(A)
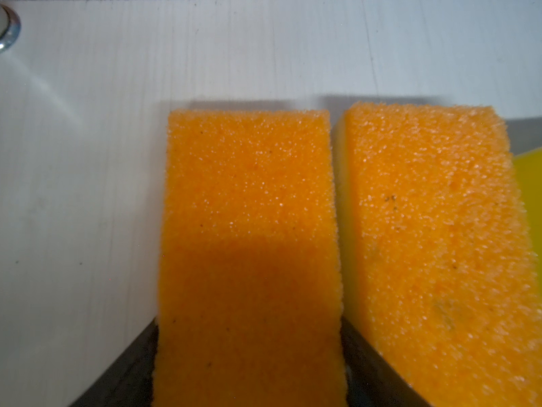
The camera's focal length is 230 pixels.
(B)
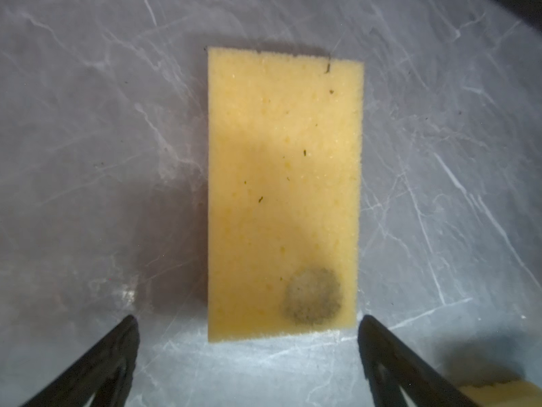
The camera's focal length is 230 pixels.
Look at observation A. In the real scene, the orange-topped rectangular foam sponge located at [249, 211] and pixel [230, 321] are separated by 37 mm, point to point.
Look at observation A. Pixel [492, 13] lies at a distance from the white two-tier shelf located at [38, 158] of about 265 mm.
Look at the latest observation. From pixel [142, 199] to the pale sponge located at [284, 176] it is 68 mm.
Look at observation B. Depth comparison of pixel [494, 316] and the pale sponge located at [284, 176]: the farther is pixel [494, 316].
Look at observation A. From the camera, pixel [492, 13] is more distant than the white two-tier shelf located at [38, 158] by 47 mm.
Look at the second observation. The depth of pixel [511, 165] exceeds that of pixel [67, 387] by 103 mm.
